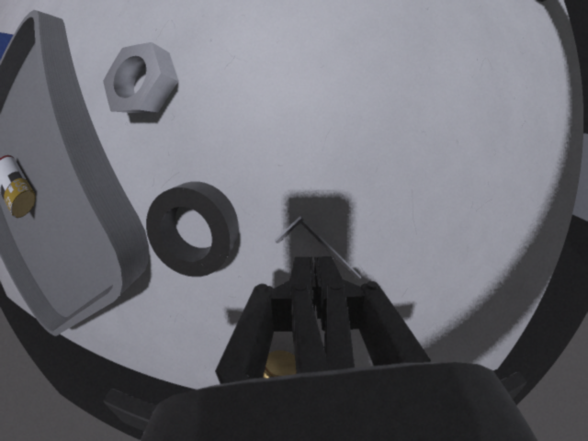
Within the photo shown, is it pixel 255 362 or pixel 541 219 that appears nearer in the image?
pixel 255 362

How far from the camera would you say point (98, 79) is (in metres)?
0.10

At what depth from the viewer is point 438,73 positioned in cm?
10.3

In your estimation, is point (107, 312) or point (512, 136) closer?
point (512, 136)

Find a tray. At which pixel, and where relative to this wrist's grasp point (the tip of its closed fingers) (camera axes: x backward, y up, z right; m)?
(57, 207), offset (-0.006, 0.039, -0.215)

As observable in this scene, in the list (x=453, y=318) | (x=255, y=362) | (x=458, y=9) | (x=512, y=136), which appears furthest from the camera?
(x=453, y=318)

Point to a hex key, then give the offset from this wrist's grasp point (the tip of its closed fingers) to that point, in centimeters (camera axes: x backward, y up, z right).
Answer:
(320, 240), offset (-0.9, 1.6, 0.5)

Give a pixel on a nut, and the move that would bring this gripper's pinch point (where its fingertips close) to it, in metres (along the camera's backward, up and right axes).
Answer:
[129,73], offset (0.028, 0.115, -0.108)

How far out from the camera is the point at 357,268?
0.14 meters

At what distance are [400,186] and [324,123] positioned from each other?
0.182ft

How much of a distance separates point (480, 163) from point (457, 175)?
22 mm

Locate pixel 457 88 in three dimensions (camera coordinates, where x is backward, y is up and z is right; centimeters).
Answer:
(-10.5, 8.1, 10.0)

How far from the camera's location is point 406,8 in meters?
0.09

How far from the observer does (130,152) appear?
0.398 ft

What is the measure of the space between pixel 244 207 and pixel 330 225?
0.163 feet

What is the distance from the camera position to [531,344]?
1.20 metres

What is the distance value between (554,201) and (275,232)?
0.841ft

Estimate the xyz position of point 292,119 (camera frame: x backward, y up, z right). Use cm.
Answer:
(-11.6, 5.3, -0.1)

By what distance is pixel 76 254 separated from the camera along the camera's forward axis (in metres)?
0.14

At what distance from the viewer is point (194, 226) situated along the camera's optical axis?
0.447 feet
